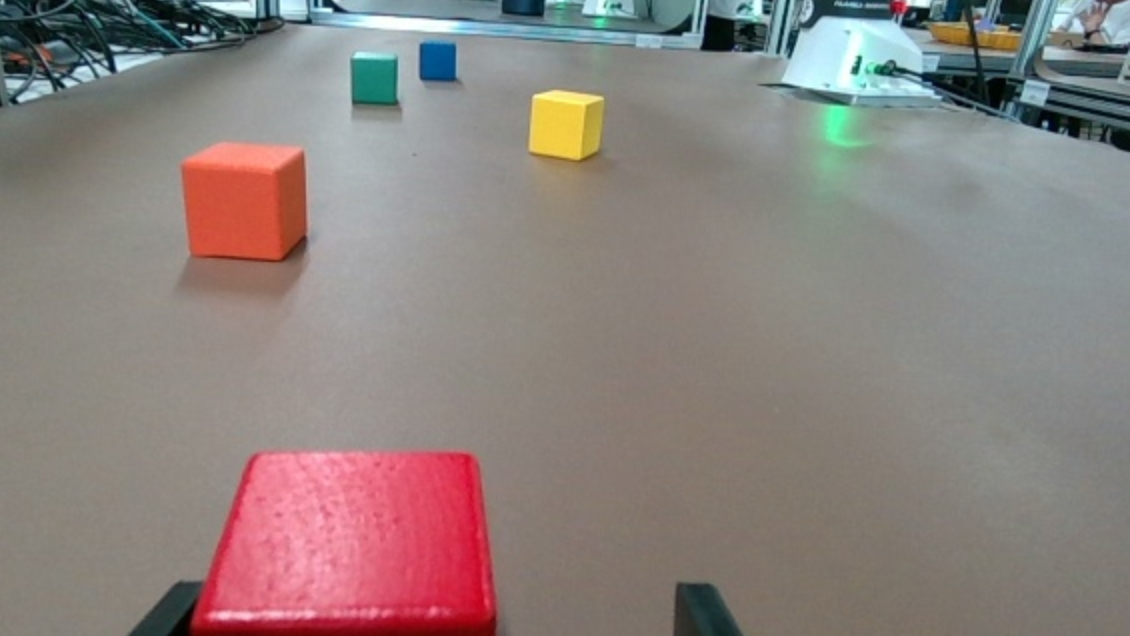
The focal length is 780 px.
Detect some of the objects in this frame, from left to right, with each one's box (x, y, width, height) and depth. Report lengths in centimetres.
1. orange cube: [182, 142, 126, 118], 38.5 cm
2. green cube: [352, 52, 46, 54], 84.8 cm
3. blue cube: [420, 40, 38, 42], 106.2 cm
4. yellow cube: [530, 90, 74, 70], 65.1 cm

